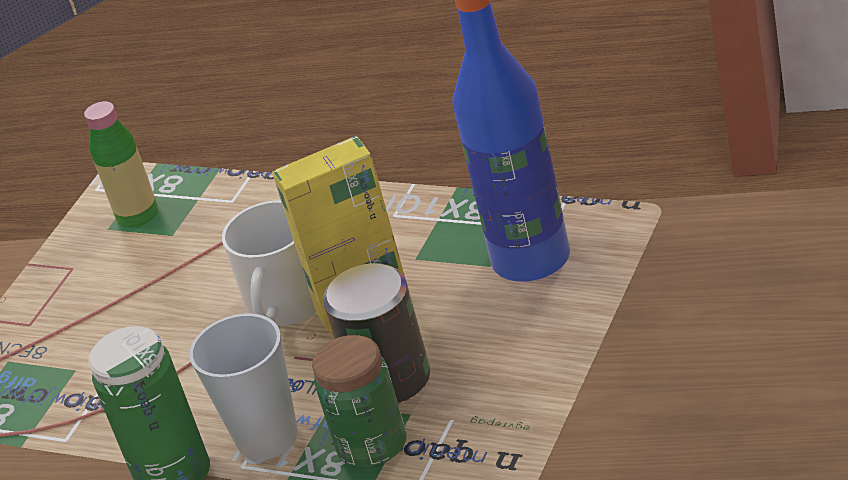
- What distance separates the jar seen at (147,406) from the camera?
- 1.69 m
- Check which of the surface at (346,261) and the surface at (669,38) is farther from the camera.
- the surface at (669,38)
- State how much farther from the camera the surface at (570,183) is than the surface at (490,27).
- 1.80 m
- From the camera, how far is the surface at (338,394)?
- 1.69 m
